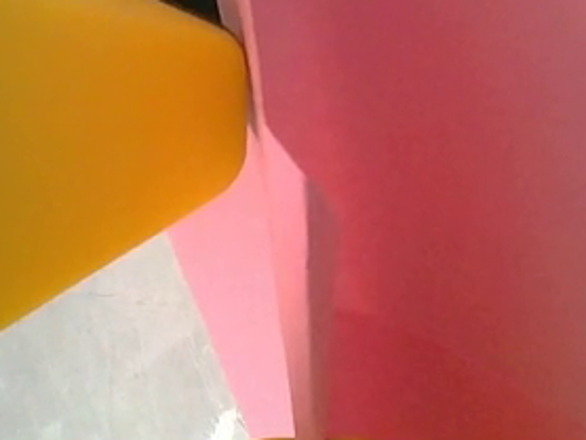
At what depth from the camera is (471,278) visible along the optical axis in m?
0.090

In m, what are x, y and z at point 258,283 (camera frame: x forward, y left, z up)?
(0.121, 0.005, -0.009)

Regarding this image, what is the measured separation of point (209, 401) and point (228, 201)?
37mm

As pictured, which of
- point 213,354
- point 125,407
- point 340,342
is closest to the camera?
point 340,342

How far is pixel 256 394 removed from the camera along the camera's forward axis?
12.8 centimetres

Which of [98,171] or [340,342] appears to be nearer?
[98,171]

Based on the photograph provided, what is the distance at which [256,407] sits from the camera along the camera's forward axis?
0.421 ft

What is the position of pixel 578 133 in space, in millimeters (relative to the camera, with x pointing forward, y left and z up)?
(76, -26, 8)

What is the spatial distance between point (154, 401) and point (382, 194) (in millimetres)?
76

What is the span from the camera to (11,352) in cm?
20.8

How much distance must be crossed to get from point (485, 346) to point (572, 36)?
0.113ft

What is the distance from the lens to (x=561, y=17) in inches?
2.94

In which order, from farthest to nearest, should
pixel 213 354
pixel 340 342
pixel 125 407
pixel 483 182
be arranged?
pixel 125 407
pixel 213 354
pixel 340 342
pixel 483 182

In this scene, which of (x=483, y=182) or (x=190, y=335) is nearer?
(x=483, y=182)

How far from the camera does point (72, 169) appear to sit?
69mm

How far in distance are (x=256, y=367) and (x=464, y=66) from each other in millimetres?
61

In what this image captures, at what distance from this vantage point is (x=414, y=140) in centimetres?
9.2

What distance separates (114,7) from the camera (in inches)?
2.70

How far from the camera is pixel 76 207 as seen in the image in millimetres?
70

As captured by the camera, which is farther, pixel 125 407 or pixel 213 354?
pixel 125 407

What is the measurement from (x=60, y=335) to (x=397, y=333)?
104 mm

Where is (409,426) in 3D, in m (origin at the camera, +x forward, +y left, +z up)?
(0.102, -0.014, -0.025)

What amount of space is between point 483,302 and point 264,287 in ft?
0.130
